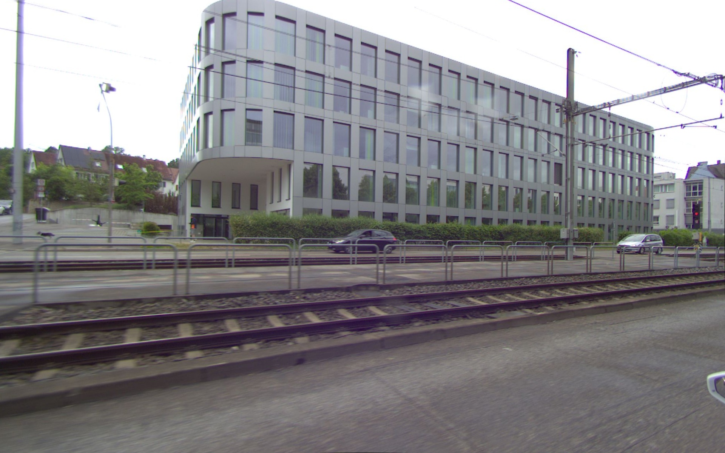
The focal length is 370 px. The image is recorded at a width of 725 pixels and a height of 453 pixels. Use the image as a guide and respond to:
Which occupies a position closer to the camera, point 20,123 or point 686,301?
point 686,301

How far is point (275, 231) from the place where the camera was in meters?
23.8

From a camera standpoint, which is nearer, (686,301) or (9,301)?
(9,301)

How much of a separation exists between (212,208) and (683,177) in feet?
283

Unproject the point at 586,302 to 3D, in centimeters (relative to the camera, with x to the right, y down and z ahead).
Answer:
(487, 156, 819)

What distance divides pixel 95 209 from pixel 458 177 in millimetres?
48555

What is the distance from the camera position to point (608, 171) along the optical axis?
53429mm

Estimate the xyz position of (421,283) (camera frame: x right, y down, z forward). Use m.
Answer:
(1.42, 1.32, 9.42)

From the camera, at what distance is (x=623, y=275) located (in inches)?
530

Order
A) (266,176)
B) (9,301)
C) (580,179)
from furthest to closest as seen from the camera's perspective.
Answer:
(580,179) > (266,176) > (9,301)

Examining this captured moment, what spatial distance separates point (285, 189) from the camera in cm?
3031

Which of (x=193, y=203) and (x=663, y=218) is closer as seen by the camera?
(x=193, y=203)

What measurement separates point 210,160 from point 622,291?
29.0 m

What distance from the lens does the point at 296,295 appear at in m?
7.74

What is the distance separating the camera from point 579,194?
49.5 m

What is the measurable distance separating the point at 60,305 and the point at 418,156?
3213cm

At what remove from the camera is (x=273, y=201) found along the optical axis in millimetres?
33265

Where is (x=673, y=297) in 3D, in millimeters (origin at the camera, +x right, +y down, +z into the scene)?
(7134, 1516, 8600)

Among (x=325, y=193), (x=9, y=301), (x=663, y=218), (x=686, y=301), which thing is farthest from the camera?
(x=663, y=218)

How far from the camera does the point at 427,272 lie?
1127cm

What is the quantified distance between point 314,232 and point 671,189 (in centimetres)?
7978

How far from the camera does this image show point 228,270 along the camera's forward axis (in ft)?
34.9

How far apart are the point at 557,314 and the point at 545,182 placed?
43.4m
